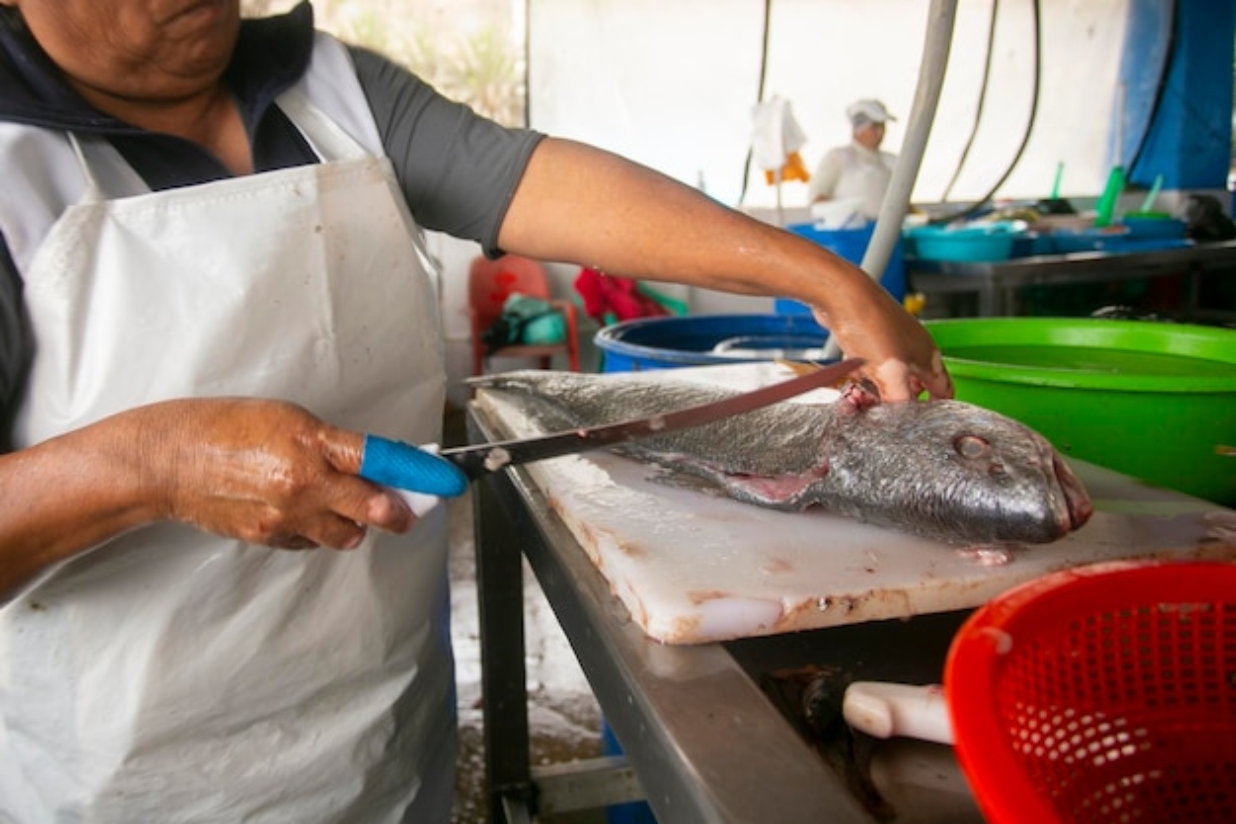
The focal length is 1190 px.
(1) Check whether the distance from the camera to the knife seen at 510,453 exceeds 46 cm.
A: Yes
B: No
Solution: A
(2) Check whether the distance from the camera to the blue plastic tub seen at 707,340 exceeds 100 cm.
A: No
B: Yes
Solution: B
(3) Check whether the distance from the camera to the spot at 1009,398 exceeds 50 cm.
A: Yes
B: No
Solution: A
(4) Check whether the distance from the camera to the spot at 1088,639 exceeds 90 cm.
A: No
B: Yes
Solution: A
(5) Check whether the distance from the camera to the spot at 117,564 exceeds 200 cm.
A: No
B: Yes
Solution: A
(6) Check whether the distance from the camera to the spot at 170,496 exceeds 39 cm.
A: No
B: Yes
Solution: B
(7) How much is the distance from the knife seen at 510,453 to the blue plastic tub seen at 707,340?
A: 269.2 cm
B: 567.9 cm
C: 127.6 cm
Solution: C
